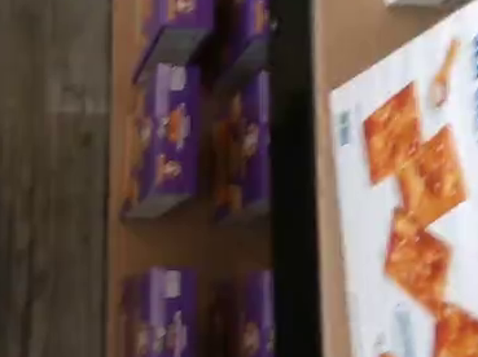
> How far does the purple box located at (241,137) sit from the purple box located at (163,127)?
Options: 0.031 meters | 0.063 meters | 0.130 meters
0.130 meters
